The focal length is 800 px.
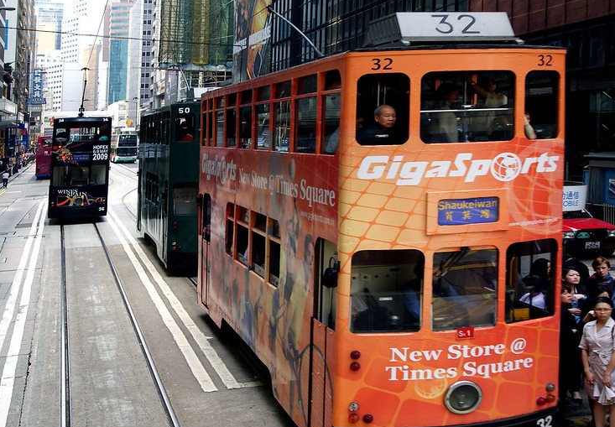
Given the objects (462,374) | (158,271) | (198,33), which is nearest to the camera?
(462,374)

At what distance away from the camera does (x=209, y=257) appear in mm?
12521

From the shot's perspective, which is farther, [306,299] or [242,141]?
[242,141]

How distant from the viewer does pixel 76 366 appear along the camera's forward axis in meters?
11.0

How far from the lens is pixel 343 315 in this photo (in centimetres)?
647

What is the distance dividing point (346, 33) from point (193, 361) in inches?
1527

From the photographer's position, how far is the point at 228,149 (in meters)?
10.9

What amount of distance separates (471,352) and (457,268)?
71 centimetres

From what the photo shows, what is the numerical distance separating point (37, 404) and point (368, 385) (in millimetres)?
4735

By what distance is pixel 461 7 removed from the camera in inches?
1438

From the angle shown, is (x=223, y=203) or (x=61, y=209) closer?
(x=223, y=203)

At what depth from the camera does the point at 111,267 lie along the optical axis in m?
19.4

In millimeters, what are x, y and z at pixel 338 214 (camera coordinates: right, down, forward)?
(249, 7, 6457)

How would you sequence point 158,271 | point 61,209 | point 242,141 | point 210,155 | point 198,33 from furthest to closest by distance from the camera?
point 198,33
point 61,209
point 158,271
point 210,155
point 242,141

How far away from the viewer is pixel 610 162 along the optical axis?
30684 mm

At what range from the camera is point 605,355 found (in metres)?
7.48

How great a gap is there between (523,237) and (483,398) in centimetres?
137

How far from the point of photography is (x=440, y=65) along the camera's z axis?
250 inches

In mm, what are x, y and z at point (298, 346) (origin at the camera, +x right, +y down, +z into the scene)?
(-89, 1280, 7758)

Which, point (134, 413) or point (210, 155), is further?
point (210, 155)

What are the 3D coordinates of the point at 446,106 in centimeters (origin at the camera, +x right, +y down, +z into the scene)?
(111, -86, 643)

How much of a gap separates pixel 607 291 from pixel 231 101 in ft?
17.4

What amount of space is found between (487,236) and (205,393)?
15.5 ft
